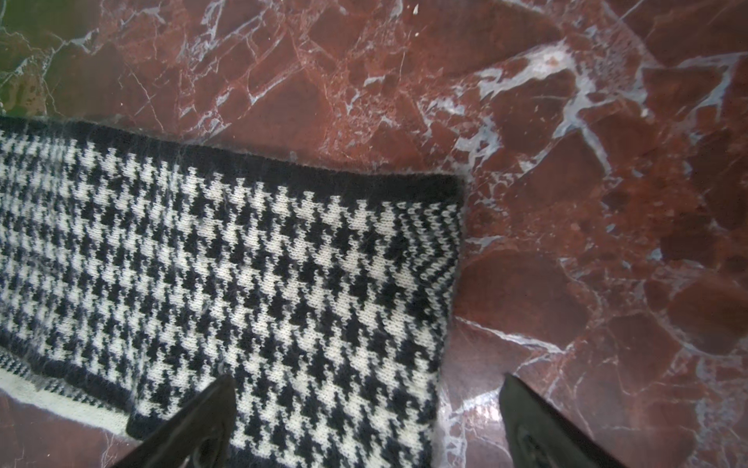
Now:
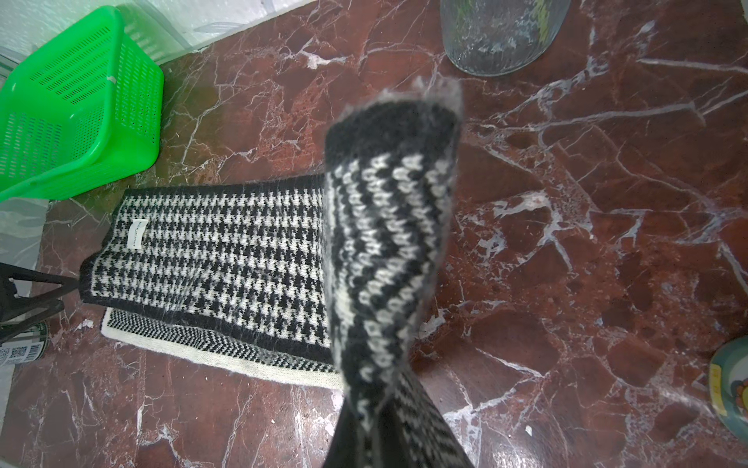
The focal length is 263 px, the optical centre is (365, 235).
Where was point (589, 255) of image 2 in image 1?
[641, 144]
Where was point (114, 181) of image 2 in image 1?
out of view
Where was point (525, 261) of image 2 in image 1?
[533, 167]
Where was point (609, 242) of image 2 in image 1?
[675, 119]
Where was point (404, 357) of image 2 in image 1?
moved
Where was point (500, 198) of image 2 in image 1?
[489, 64]
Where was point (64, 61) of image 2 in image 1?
out of view
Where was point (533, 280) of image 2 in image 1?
[545, 197]
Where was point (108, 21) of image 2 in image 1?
out of view
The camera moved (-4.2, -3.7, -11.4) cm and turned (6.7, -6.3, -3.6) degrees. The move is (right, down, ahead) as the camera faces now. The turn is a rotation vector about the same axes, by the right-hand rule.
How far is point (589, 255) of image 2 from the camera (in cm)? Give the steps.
Same point in image 1: (641, 144)
Lens distortion: small
Corrected for the turn = (641, 144) rotated by (-6.7, 6.3, 3.6) degrees = (704, 187)
Disparity in x = 704 - 589 = 115 px
Pixels from centre = 704 - 365 = 339 px
Depth = (focal length * move right - pixels from centre * move ahead) / disparity = (263 * (-4.2) - 339 * (-11.4)) / 115 = (-1104.6 - (-3864.6)) / 115 = 2760 / 115 = 24.0 cm
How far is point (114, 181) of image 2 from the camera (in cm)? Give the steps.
Same point in image 1: out of view, so can't triangulate
Depth by eye ≈ 50.0 cm
